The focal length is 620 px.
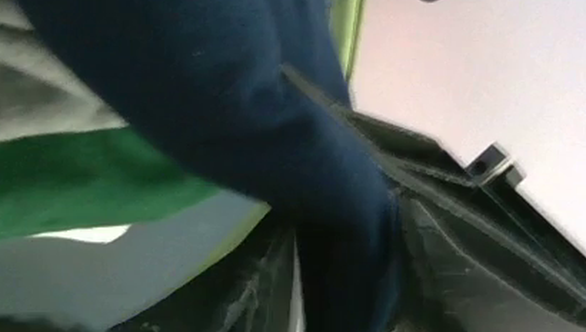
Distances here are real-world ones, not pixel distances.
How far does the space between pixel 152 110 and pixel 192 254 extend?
23.2 cm

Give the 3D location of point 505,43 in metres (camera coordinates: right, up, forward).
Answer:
(0.233, 0.134, 0.654)

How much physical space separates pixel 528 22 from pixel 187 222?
459 millimetres

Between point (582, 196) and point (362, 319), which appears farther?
point (582, 196)

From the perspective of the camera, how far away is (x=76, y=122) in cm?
18.7

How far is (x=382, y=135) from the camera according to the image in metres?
0.197

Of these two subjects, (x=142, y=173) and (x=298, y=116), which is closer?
(x=298, y=116)

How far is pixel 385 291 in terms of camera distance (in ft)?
0.423

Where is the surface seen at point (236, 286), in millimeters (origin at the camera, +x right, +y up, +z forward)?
(-8, -17, 90)

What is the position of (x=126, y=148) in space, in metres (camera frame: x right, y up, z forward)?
(-0.054, 0.006, 0.209)

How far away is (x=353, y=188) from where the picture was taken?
0.124m

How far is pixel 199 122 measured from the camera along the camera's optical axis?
0.387ft

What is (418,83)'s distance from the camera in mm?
701

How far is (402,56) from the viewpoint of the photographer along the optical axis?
698 millimetres

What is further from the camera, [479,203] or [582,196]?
[582,196]

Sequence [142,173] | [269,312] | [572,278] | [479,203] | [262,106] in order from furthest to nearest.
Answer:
[142,173]
[479,203]
[572,278]
[262,106]
[269,312]

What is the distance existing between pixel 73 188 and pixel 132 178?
2.1cm

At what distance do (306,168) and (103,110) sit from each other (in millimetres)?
96

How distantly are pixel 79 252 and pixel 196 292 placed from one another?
255 mm

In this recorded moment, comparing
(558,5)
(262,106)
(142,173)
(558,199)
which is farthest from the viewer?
(558,199)

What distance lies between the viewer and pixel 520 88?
0.661 meters

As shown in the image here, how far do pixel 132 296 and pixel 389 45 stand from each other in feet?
1.566

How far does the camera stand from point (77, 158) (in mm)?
195
